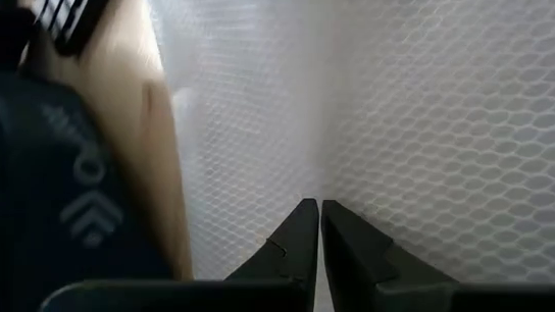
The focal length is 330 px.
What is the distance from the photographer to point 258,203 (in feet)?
0.423

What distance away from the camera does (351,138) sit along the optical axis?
104 millimetres

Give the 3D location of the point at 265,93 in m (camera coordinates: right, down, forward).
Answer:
(-0.004, -0.024, 0.127)

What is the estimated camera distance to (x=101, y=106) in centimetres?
22.2

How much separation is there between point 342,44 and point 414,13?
0.077 ft

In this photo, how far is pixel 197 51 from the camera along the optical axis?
151 mm

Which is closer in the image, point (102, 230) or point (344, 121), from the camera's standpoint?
point (344, 121)

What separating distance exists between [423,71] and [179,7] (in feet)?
0.396

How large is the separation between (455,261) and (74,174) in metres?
0.172

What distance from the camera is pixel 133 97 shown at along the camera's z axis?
19.3 centimetres

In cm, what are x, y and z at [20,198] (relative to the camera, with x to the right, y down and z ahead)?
(-11.3, 1.9, 14.9)

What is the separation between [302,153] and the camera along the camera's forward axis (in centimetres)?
11.7

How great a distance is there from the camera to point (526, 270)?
2.83 inches

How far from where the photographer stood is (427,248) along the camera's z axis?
0.086 metres

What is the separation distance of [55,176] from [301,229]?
141 millimetres

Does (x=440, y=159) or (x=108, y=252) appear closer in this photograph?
(x=440, y=159)

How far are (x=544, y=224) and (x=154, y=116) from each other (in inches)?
6.59

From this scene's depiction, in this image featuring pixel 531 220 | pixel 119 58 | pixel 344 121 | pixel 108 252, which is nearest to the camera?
pixel 531 220

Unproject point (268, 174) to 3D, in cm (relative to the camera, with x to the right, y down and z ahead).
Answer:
(-0.3, 0.7, 12.6)

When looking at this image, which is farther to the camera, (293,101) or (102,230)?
(102,230)

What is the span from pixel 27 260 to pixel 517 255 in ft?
0.560

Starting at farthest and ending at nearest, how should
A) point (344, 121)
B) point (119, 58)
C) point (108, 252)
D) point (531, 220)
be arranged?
1. point (119, 58)
2. point (108, 252)
3. point (344, 121)
4. point (531, 220)

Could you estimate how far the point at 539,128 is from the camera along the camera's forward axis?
0.234 ft
